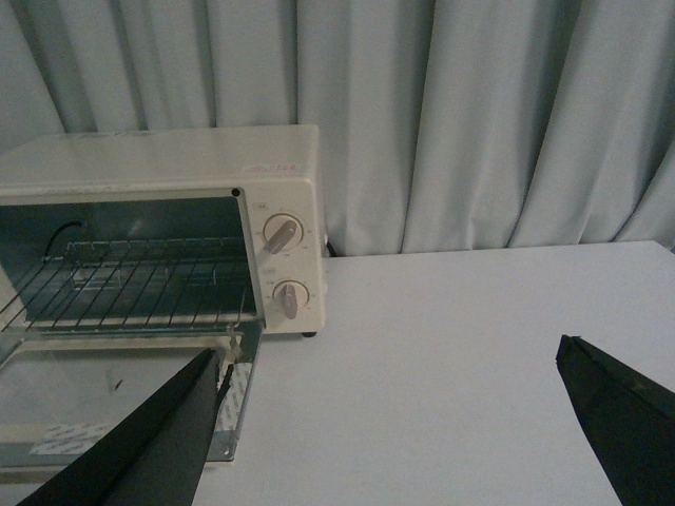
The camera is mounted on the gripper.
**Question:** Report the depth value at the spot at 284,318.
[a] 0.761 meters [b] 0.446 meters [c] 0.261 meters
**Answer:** [b]

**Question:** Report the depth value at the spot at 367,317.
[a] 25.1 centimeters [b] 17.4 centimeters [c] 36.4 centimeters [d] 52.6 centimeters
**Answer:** [d]

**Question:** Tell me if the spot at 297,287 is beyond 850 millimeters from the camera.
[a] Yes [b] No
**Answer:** [b]

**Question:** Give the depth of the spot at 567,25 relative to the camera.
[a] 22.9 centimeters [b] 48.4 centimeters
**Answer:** [b]

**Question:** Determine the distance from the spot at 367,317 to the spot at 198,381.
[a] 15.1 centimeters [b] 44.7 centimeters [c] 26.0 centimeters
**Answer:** [b]

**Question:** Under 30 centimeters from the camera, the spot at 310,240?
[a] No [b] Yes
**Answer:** [a]

